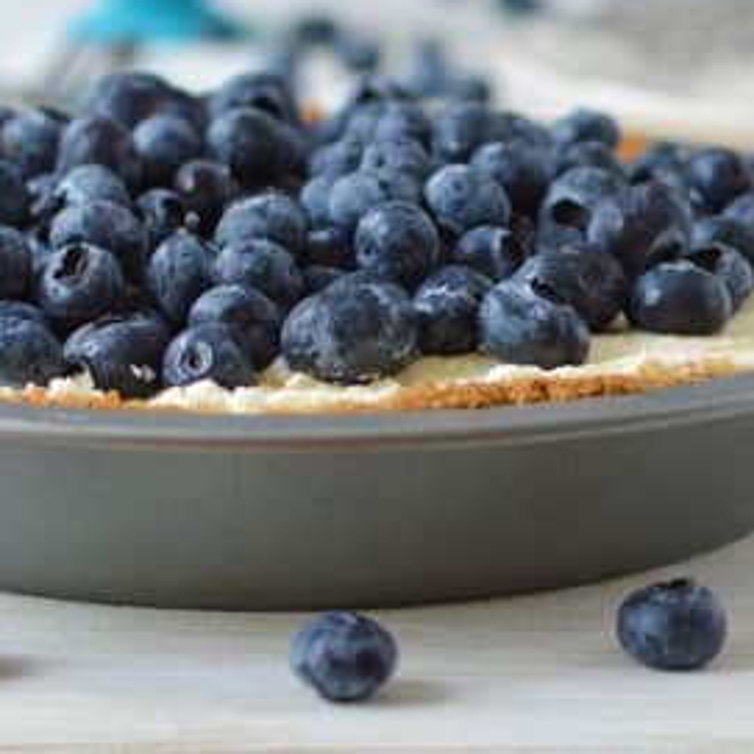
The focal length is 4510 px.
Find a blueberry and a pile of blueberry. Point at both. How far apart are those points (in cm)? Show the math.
Blueberry: pixel (351, 332), depth ≈ 71.1 cm
Pile of blueberry: pixel (254, 240), depth ≈ 74.1 cm
Difference in the image plane ≈ 2.1 cm
Depth difference = 74.1 - 71.1 = 3.0 cm
Total distance = sqrt(difference in the image plane^2 + depth difference^2) = sqrt(2.1^2 + 3.0^2) = 3.7 cm
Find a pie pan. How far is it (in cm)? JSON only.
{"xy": [276, 474], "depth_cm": 68.9}
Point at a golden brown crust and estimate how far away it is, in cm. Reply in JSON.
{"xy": [404, 396], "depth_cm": 69.7}
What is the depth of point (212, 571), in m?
0.706
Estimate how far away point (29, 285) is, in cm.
74.0
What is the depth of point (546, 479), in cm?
70.3
